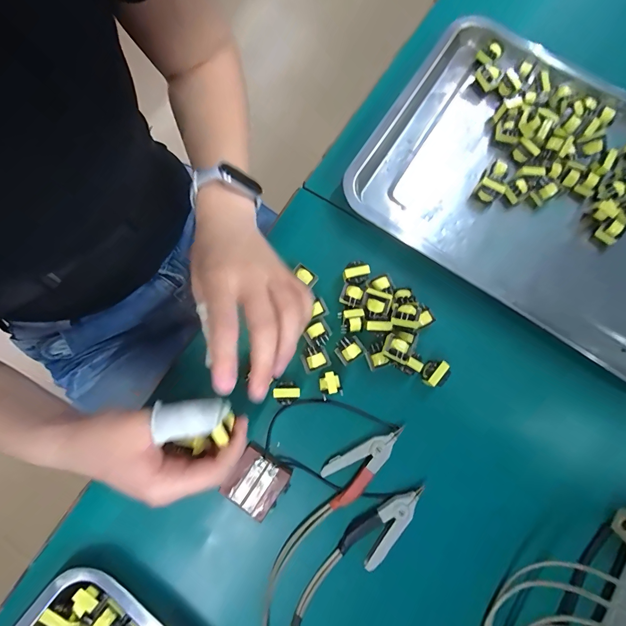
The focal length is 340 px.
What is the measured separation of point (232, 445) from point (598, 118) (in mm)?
505

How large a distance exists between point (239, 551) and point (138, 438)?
0.156 metres

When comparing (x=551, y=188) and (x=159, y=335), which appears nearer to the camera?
(x=551, y=188)

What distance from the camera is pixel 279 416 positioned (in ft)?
1.067

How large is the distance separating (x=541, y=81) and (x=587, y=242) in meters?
0.188

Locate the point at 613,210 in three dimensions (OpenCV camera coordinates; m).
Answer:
(0.308, -0.105, 0.348)

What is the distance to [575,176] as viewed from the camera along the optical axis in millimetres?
353

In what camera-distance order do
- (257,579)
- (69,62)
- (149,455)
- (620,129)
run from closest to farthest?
(149,455) < (257,579) < (69,62) < (620,129)

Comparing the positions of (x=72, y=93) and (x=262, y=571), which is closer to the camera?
(x=262, y=571)

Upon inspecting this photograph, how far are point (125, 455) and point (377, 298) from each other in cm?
23.7

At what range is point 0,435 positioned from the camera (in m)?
0.265

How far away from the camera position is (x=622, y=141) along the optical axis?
1.277ft

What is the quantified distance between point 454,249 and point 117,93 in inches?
15.65

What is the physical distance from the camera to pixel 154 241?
0.454 meters

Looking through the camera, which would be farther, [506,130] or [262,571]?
[506,130]

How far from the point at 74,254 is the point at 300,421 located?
0.343m

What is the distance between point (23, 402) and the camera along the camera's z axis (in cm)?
28.8

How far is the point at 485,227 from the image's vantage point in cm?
36.9

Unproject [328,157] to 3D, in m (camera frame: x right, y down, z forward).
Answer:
(0.017, -0.174, 0.381)

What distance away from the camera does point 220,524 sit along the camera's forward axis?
0.319 metres

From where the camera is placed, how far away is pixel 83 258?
42.3 cm

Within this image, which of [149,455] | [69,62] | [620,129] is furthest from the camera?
[620,129]

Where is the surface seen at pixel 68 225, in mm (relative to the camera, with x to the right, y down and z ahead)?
(-295, -106, 409)
